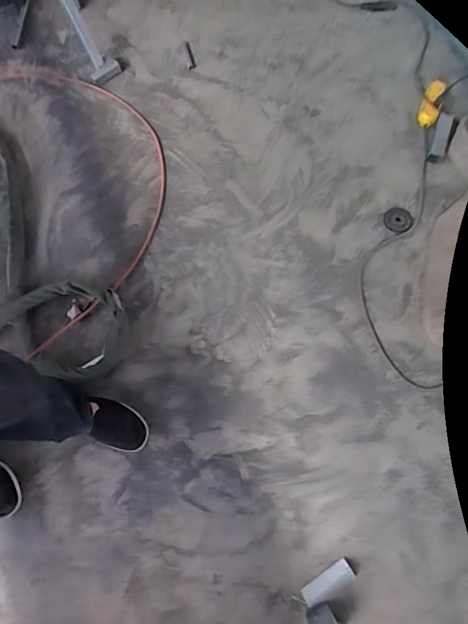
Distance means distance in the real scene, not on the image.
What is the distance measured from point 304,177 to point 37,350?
935mm

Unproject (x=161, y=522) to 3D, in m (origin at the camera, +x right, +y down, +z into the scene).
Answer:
(-0.182, 0.529, 1.030)

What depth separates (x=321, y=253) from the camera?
1.19 m

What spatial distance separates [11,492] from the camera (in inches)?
40.16

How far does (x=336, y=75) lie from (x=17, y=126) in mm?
1061

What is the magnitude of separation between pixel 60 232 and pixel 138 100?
1.635 feet

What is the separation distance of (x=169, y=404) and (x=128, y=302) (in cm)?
31.5

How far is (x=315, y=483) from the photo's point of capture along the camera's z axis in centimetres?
103.4

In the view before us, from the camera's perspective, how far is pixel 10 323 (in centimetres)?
118.0

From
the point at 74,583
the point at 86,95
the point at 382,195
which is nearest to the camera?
the point at 74,583

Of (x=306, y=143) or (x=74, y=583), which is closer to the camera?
(x=74, y=583)

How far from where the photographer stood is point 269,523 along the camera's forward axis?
101.8 cm

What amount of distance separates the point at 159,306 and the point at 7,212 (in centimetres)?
60.3

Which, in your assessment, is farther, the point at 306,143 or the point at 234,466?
the point at 306,143

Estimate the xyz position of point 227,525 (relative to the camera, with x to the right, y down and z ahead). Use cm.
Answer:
(-1.6, 53.1, 102.0)

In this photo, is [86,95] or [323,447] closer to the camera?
[323,447]

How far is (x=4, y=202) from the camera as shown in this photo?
1.30 metres

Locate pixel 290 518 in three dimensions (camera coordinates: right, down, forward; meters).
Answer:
(0.141, 0.512, 1.019)

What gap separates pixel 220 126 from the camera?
1318mm

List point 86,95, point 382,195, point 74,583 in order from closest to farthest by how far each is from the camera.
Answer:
point 74,583 → point 382,195 → point 86,95

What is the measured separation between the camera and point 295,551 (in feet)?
3.27

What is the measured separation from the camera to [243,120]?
1.31 meters

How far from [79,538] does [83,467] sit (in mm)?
169
